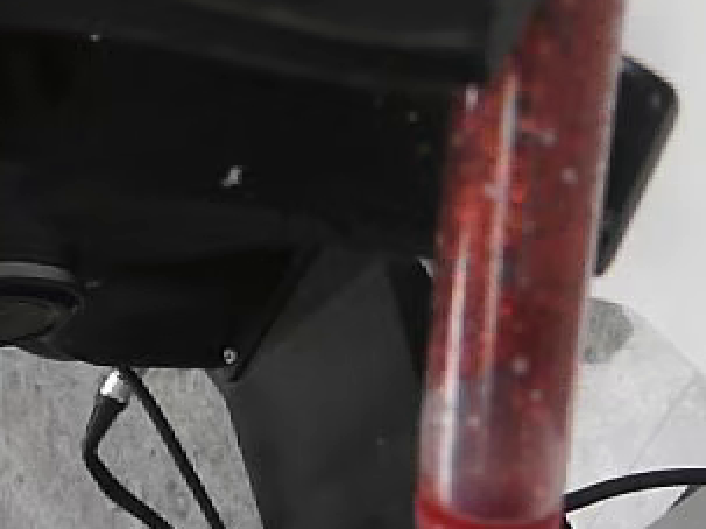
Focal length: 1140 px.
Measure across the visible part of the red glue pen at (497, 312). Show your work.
Physical span ≈ 1.3 cm
Opposite edges: (434, 305), (578, 322)
Apparent span = √((578 - 434)² + (322 - 305)²) = 145 px
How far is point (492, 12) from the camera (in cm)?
8.3
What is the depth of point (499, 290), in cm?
9.5
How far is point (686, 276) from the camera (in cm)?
41.4
